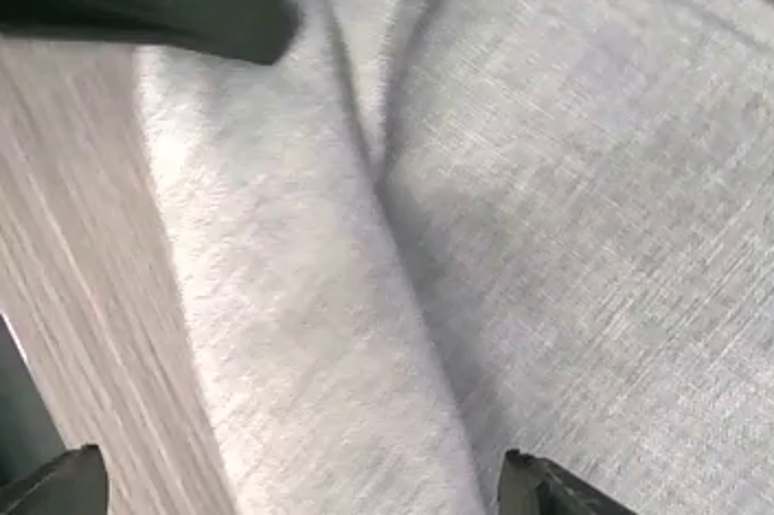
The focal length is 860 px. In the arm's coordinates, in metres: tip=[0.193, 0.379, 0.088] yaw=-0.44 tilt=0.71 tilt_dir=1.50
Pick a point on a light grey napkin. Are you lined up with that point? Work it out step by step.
Light grey napkin: pixel (558, 200)
Going straight down, the gripper lands at: (391, 386)
Gap right in the image ≈ 0.037 m
Gap up in the image ≈ 0.047 m
Image right, in the arm's axes = (cos(yaw), sin(yaw)) = (cos(-0.44), sin(-0.44)) = (0.905, -0.426)
Image up, in the arm's axes = (-sin(yaw), cos(yaw)) = (0.426, 0.905)
Move = gap right · image right + gap up · image up = 0.037 · (0.905, -0.426) + 0.047 · (0.426, 0.905) = (0.054, 0.027) m
New position = tip + move = (0.193, 0.379) + (0.054, 0.027) = (0.247, 0.406) m
Length of the move = √(0.054² + 0.027²) = 0.060 m
Lined up (within 0.02 m)? 0.060 ≥ 0.02, so no
